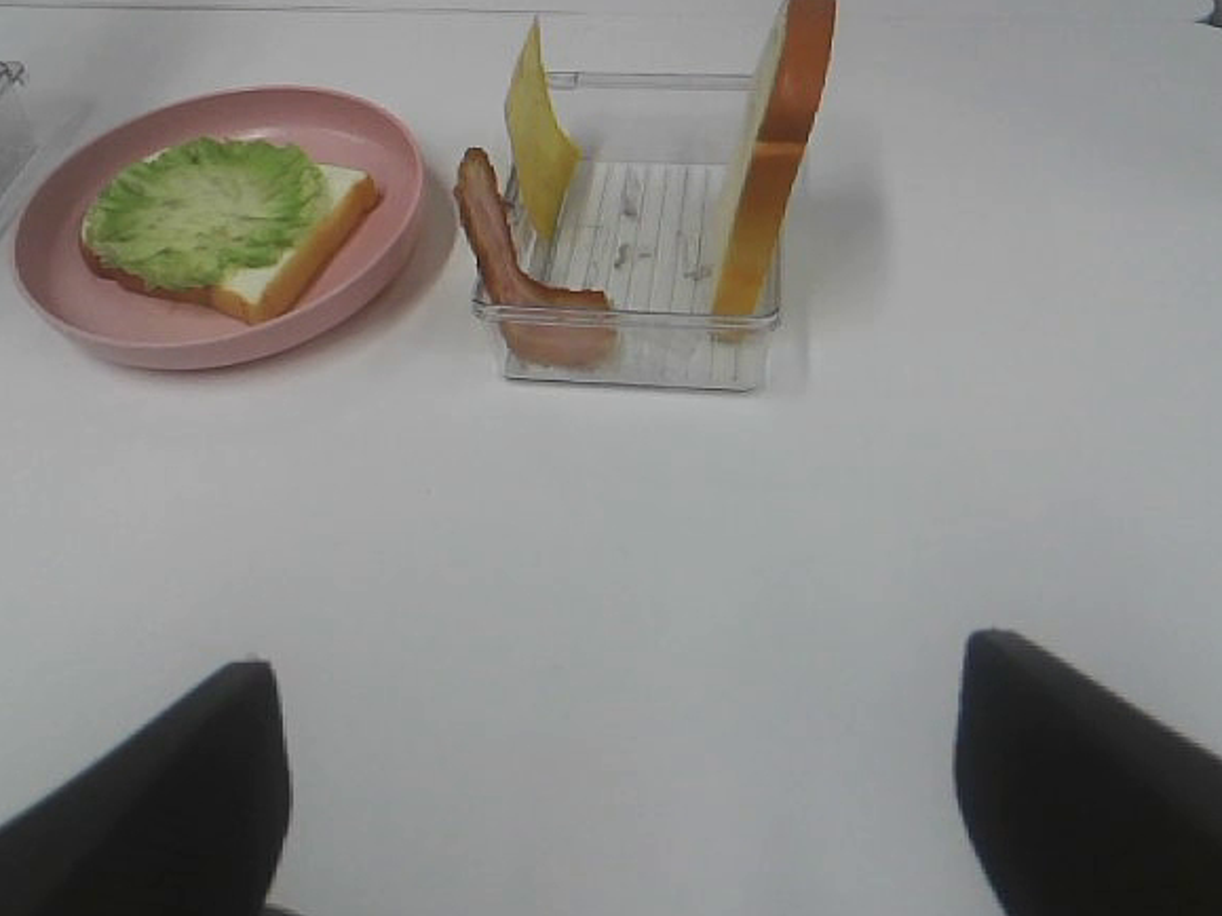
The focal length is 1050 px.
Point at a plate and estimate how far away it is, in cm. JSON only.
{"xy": [342, 129], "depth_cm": 59.9}
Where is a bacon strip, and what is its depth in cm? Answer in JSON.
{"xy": [541, 345], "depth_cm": 46.8}
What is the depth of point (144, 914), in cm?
8.7
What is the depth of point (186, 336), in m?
0.51
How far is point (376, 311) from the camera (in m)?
0.53
